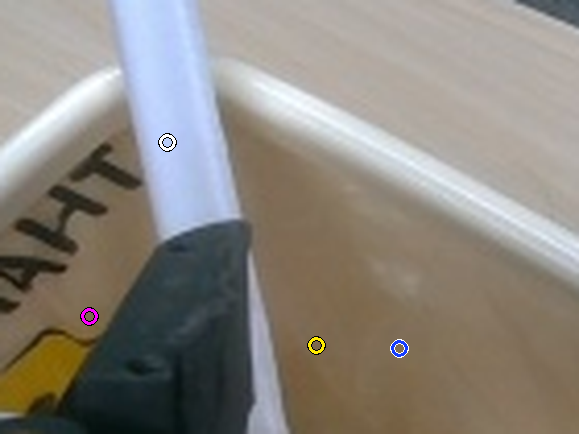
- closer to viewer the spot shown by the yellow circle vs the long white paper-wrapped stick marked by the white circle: long white paper-wrapped stick marked by the white circle
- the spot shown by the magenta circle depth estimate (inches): 7.7
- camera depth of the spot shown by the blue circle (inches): 7.7
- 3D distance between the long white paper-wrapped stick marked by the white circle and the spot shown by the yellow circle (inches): 4.1
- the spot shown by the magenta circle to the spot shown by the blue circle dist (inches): 2.7
